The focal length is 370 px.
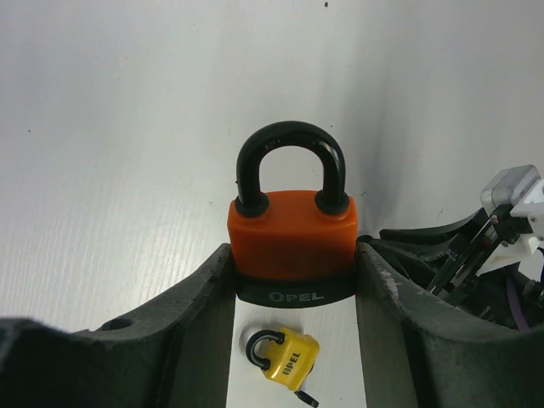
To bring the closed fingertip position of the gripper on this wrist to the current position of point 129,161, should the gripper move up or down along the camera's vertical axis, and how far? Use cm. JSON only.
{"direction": "up", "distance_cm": 4.9}

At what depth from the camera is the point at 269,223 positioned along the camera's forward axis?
0.119m

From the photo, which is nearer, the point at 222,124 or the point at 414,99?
the point at 222,124

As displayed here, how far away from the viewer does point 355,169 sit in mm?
375

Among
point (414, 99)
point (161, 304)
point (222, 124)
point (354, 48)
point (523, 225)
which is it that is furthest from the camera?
point (414, 99)

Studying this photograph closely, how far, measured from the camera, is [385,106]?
38.7 centimetres

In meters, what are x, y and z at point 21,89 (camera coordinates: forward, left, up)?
(0.236, 0.153, 0.070)

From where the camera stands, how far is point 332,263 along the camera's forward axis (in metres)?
0.123

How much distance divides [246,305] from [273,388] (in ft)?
0.297

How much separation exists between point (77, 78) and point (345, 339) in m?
0.337

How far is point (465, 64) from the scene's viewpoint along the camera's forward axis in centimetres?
45.0

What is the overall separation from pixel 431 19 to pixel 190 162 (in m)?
0.332

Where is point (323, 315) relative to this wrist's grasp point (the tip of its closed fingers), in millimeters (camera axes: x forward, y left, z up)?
(222, -42, -95)

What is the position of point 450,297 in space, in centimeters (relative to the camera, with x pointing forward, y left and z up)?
(27.7, -14.0, -7.4)

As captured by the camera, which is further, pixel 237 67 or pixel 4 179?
pixel 237 67

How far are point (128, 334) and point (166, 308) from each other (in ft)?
0.064

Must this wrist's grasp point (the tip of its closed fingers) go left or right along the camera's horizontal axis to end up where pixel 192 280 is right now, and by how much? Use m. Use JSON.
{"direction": "left", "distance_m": 0.033}

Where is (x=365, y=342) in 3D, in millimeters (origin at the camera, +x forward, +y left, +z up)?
(109, -29, -42)

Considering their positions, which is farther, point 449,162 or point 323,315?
point 449,162

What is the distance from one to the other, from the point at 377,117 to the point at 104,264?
0.292 m

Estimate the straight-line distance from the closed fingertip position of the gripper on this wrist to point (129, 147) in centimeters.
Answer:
17.4

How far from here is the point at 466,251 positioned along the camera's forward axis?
270 mm

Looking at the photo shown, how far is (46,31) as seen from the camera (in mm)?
240

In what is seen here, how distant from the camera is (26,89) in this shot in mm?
237

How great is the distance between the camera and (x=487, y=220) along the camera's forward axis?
280 millimetres

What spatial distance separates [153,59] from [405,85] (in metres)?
0.269

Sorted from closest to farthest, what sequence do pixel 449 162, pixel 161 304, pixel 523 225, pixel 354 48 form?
1. pixel 161 304
2. pixel 523 225
3. pixel 354 48
4. pixel 449 162
